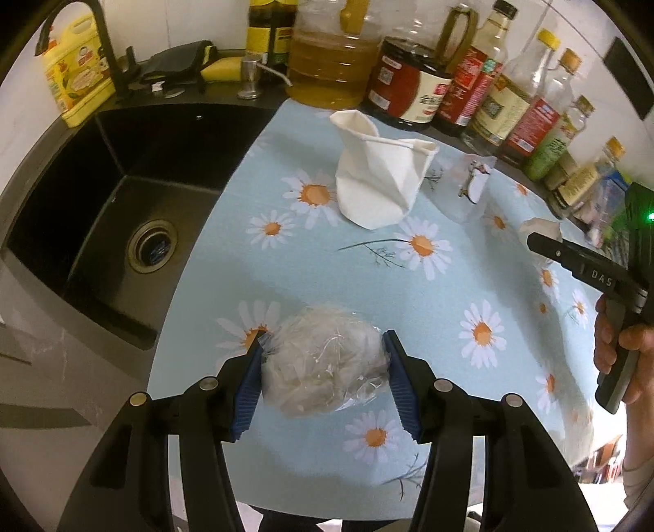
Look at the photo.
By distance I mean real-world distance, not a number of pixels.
The spot at pixel (x=311, y=137) and the spot at pixel (x=347, y=125) sit about 107 millimetres from each other.
The distance between the lens and the spot at pixel (x=311, y=137) is 252 millimetres.
Looking at the spot at pixel (x=174, y=321) and the spot at pixel (x=312, y=123), what sits nearer the lens is the spot at pixel (x=174, y=321).
From the look of it, the spot at pixel (x=172, y=251) is 380 millimetres from the camera.
Measured from the camera, the spot at pixel (x=127, y=294) is 328 millimetres away.
The distance from the camera to the spot at pixel (x=347, y=125) comes out to 160 millimetres.
The z-distance from the camera to the spot at pixel (x=516, y=364) is 185 millimetres.
